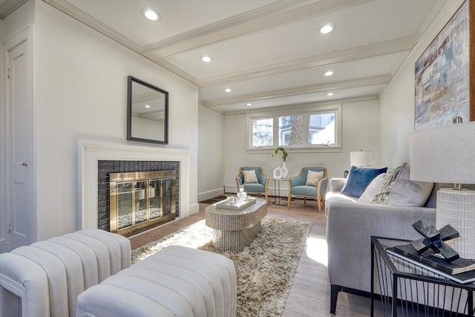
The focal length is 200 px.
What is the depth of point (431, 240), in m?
0.857
